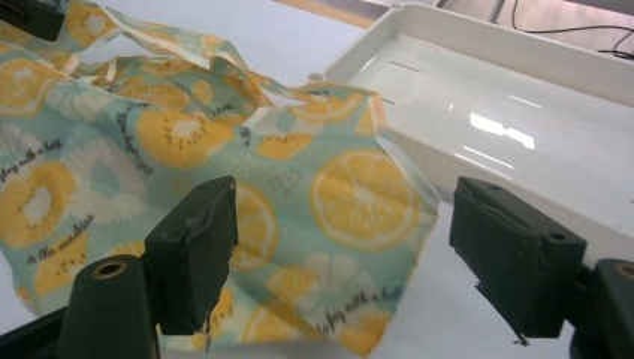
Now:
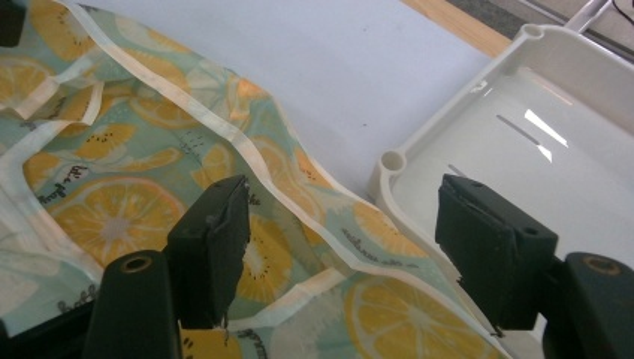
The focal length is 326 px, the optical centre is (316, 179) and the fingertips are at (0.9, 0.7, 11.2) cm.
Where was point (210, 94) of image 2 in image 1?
[190, 45]
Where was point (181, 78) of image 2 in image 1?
[170, 38]
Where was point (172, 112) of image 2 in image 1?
[166, 68]
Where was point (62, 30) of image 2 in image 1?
[83, 30]
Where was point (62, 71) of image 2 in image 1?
[83, 49]
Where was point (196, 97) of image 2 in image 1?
[182, 47]
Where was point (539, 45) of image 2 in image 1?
[405, 17]
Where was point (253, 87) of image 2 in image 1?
[217, 38]
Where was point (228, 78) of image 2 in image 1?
[199, 35]
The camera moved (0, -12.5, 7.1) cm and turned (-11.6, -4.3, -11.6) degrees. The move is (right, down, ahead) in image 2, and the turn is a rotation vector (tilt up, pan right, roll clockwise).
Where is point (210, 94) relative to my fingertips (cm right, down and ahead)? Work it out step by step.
In image 1: (190, 45)
Lens distortion: small
With the camera's turn undone = (190, 45) rotated by (11.6, 4.3, 11.6) degrees = (243, -59)
Shift in y = -59 - 94 = -153 px
Pixels from centre = -59 - 179 = -238 px
Depth = (focal length × move down - pixels from centre × move ahead) / shift = (326 × (-12.5) - (-238) × 7.1) / (-153) = (-4075 - (-1689.8)) / (-153) = -2385.2 / (-153) = 15.6 cm
Right of the camera = (x - centre x) × depth / focal length = (210 - 316) × 15.6 / 326 = -5.1 cm
Down from the camera = (y - centre y) × depth / focal length = (94 - 179) × 15.6 / 326 = -4.1 cm
From the fingertips = (right, down, depth) - fingertips = (-5.1, -4.1, 15.6) - (0.9, 0.7, 11.2) = (-6.0, -4.8, 4.4) cm
Between the fingers? no
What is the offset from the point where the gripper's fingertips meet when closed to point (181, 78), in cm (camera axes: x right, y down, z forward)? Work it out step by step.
In image 1: (170, 38)
Lens distortion: small
With the camera's turn undone = (170, 38) rotated by (11.6, 4.3, 11.6) degrees = (223, -71)
Shift in y = -71 - 78 = -149 px
Pixels from centre = -71 - 179 = -250 px
Depth = (focal length × move down - pixels from centre × move ahead) / shift = (326 × (-12.5) - (-250) × 7.1) / (-149) = (-4075 - (-1775)) / (-149) = -2300 / (-149) = 15.4 cm
Right of the camera = (x - centre x) × depth / focal length = (181 - 316) × 15.4 / 326 = -6.4 cm
Down from the camera = (y - centre y) × depth / focal length = (78 - 179) × 15.4 / 326 = -4.8 cm
From the fingertips = (right, down, depth) - fingertips = (-6.4, -4.8, 15.4) - (0.9, 0.7, 11.2) = (-7.3, -5.5, 4.2) cm
Between the fingers? no
